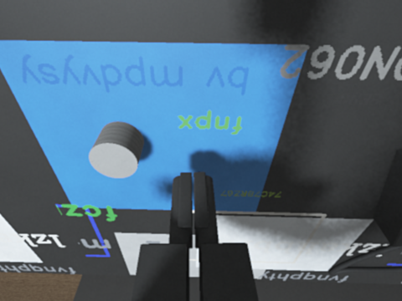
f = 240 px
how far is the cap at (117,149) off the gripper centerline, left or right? 44 mm to the left, approximately.
